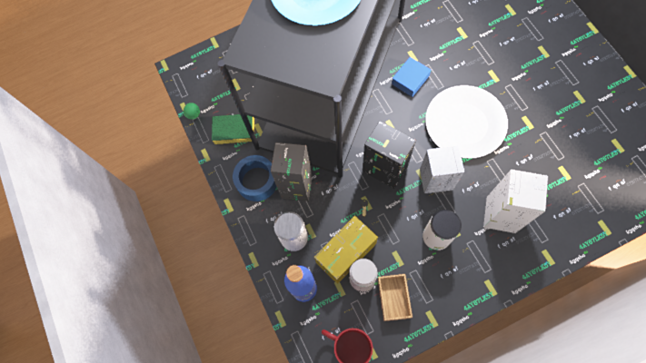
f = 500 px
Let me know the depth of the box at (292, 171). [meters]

1.06

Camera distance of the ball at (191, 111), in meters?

1.30

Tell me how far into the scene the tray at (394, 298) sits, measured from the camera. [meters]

1.16

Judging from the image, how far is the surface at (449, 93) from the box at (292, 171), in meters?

0.50

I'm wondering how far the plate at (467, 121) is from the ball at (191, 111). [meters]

0.71

